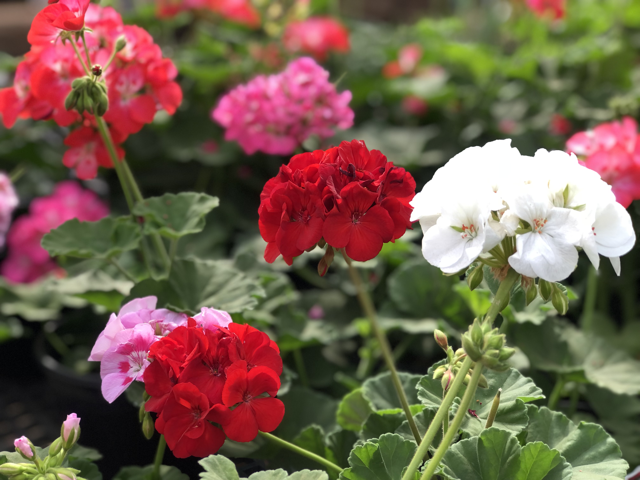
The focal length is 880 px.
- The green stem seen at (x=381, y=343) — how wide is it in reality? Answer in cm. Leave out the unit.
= 0.4
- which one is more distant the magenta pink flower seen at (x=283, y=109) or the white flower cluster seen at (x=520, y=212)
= magenta pink flower
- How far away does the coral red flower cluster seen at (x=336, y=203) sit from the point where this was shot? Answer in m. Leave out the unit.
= 0.423
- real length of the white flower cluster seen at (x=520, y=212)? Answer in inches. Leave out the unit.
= 4.0
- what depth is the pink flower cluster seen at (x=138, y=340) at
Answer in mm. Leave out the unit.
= 441
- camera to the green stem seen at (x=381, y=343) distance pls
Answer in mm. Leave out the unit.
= 459
